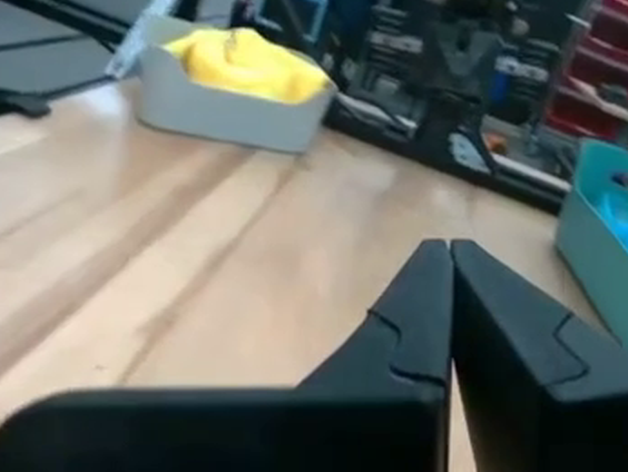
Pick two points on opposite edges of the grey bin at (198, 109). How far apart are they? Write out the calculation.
True size ≈ 18.6 cm
Edges: (138, 60), (313, 136)
Size in pixels = √((313 − 138)² + (136 − 60)²) = 191 px
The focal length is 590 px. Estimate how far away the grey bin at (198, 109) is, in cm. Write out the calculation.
Depth = focal length × true size / size in pixels = 590 × 18.6 / 191 = 57.5 cm
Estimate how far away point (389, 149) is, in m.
0.756
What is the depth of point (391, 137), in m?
0.753
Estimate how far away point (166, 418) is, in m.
0.036
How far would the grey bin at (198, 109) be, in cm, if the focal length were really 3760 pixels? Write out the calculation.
Depth = focal length × true size / size in pixels = 3760 × 18.6 / 191 = 366.2 cm
